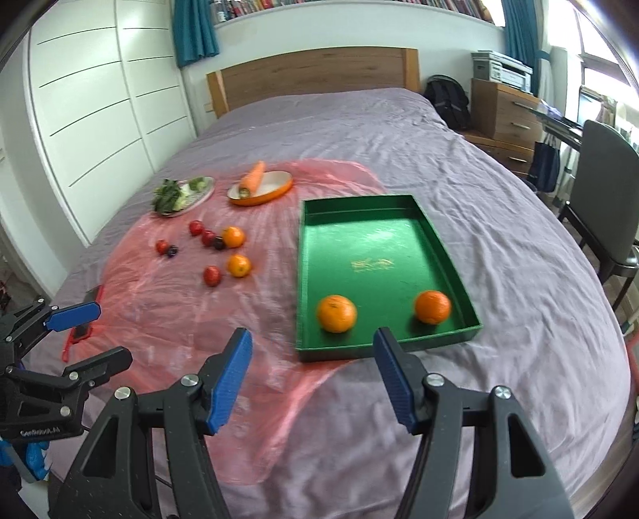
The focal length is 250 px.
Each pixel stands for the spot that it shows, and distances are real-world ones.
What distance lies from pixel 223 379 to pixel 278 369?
0.189 metres

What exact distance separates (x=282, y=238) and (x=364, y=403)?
0.999 ft

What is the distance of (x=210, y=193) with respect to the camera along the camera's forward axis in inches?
25.26

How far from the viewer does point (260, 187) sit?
0.617 m

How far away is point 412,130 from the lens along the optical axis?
0.894 meters

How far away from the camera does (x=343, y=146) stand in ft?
2.537

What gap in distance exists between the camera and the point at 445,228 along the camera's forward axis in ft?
1.327

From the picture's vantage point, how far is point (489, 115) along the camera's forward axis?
3.606 ft

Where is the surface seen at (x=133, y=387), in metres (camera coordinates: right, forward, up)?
(-0.257, 0.253, -0.172)

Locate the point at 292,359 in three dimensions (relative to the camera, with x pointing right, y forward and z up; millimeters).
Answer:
(-22, 270, -106)

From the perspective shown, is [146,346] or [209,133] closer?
[146,346]

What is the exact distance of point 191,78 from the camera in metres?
1.395

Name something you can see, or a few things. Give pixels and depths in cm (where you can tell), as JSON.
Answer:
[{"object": "plate", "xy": [200, 194]}, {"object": "orange dish", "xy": [272, 192], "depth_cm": 54.7}, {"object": "green tray", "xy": [399, 248], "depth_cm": 38.5}]

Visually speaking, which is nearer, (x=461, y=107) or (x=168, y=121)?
(x=461, y=107)

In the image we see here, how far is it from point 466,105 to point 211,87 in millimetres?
1901

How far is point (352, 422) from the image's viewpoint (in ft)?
0.687

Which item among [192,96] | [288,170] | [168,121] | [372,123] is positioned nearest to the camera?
[288,170]

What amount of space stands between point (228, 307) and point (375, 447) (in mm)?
265
